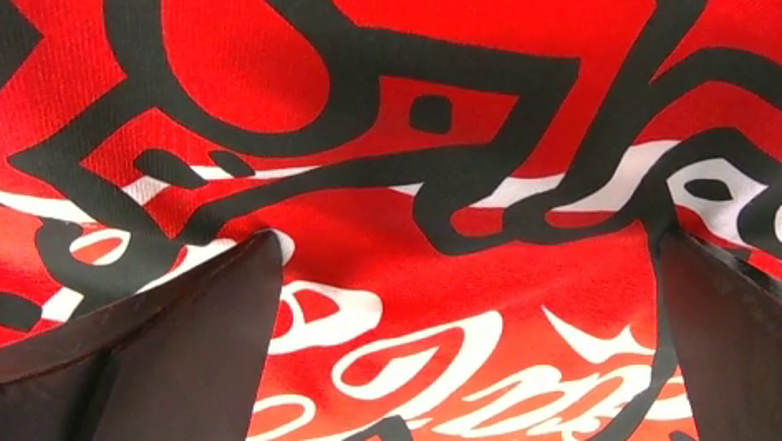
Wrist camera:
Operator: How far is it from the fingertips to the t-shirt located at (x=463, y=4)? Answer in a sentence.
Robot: Measured from the fingertips, the t-shirt located at (x=463, y=4) is 6.8 centimetres away.
